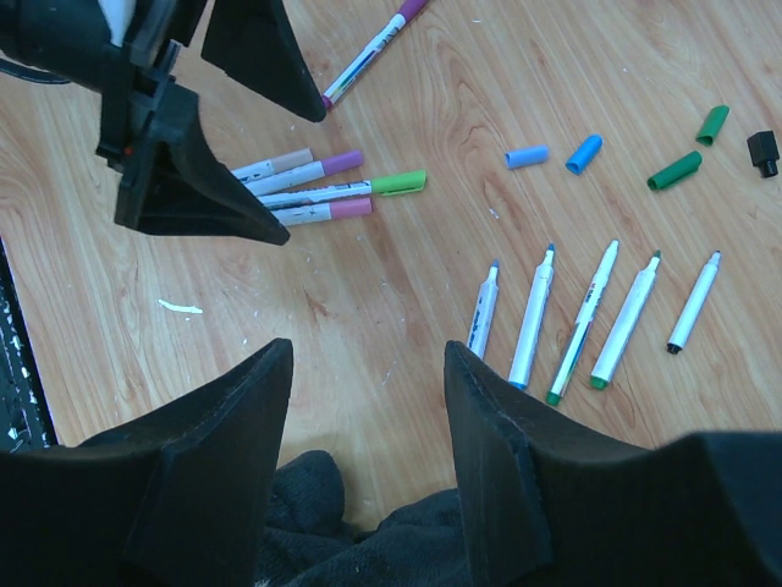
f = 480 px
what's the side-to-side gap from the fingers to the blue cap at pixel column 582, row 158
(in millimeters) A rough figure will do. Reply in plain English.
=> For the blue cap at pixel column 582, row 158: 152 millimeters right.
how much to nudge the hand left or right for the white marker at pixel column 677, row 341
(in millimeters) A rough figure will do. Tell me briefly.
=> It comes to 210 millimeters right.
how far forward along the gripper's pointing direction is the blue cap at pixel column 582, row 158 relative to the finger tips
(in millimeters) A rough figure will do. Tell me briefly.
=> Approximately 223 millimeters.
